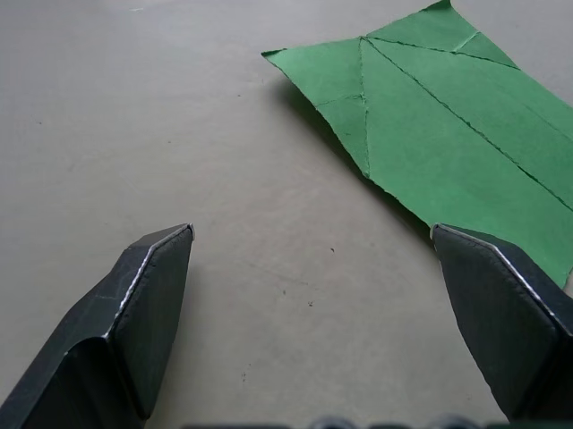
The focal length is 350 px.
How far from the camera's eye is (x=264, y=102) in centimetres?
15.0

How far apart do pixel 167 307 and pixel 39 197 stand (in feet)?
0.219

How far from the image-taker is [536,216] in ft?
0.463

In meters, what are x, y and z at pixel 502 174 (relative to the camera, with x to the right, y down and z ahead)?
(0.094, -0.017, 0.152)

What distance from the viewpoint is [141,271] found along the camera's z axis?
0.224 feet

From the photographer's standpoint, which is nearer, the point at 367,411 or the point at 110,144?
the point at 367,411

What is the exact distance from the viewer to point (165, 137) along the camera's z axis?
13.3cm

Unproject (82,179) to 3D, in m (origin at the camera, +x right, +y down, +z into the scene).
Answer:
(-0.069, -0.012, 0.117)

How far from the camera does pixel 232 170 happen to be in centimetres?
13.4

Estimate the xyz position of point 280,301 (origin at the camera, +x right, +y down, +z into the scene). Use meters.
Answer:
(-0.002, 0.027, 0.108)

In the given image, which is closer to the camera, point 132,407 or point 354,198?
point 132,407

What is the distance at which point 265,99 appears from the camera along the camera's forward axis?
152mm

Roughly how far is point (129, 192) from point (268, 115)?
0.063 m

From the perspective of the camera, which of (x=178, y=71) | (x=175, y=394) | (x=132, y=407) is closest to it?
(x=132, y=407)

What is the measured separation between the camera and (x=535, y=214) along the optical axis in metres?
0.141

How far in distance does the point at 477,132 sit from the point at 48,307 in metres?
0.180

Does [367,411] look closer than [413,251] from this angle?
Yes

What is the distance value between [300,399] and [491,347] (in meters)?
0.049

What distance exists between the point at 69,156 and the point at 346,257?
102mm

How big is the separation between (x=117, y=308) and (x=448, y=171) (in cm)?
13.5

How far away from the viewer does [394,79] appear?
17.3cm

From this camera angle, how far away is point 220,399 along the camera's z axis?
0.299ft

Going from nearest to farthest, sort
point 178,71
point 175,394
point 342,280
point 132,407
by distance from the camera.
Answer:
point 132,407, point 175,394, point 342,280, point 178,71
